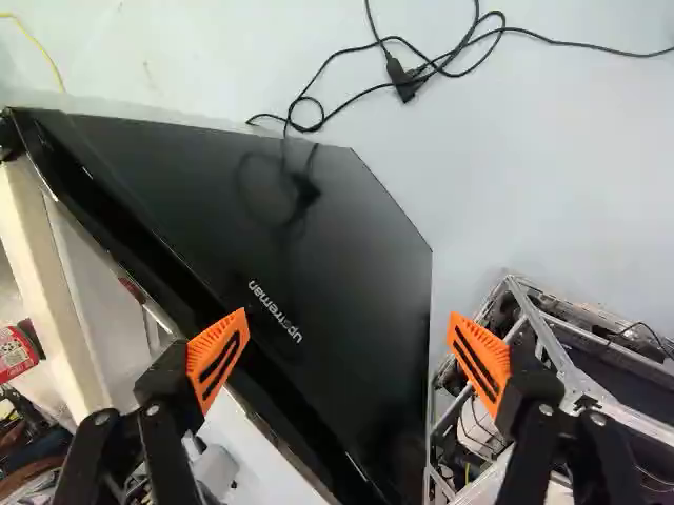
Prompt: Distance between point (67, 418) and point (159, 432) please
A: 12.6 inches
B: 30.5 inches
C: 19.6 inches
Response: C

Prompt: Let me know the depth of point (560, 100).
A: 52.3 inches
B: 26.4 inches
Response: B

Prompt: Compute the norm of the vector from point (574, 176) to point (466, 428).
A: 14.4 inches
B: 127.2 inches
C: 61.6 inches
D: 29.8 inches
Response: D

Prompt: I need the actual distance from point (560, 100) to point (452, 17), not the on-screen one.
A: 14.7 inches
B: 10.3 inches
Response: A

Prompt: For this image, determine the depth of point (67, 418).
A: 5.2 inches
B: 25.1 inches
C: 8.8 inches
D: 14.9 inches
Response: D

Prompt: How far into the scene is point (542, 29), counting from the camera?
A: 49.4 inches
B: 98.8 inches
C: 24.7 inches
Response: C

